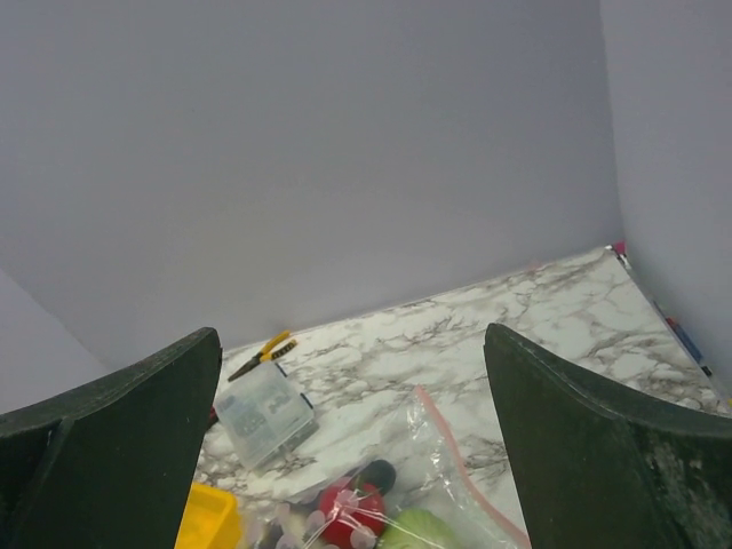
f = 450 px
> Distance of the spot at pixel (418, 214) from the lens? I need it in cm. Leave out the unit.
82.7
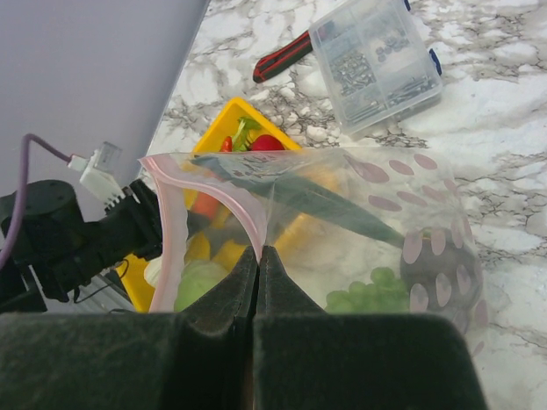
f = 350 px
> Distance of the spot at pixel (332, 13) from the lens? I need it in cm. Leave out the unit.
53.3
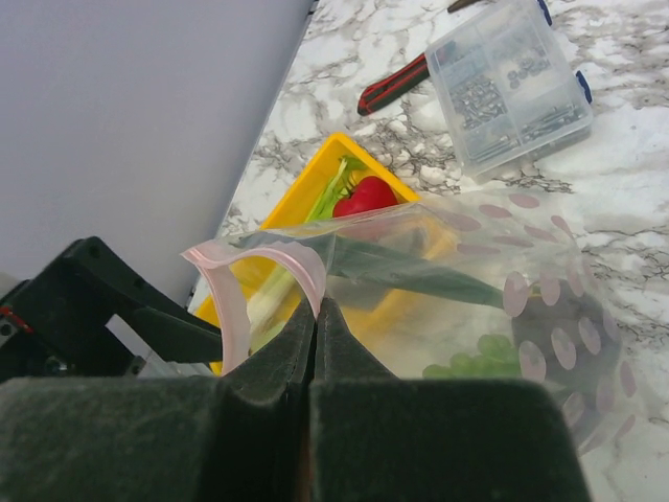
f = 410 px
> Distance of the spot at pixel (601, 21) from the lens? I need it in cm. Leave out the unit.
45.1
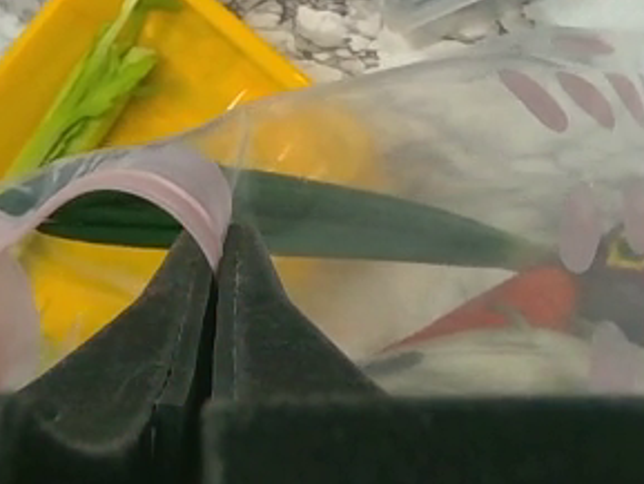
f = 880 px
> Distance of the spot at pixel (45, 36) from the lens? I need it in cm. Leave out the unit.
54.4
